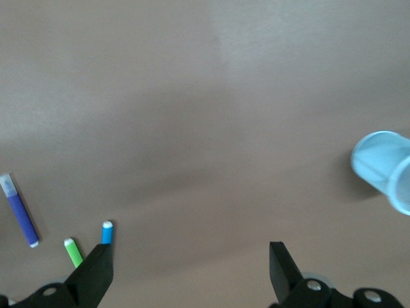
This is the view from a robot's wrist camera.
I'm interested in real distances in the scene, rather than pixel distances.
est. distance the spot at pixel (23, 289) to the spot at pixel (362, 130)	65.6 cm
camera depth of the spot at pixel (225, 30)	35.9 cm
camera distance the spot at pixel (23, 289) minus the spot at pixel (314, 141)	10.9 cm
